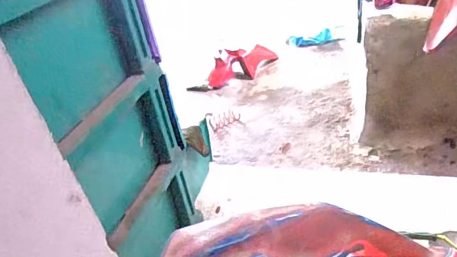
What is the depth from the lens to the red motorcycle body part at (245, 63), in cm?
187.3
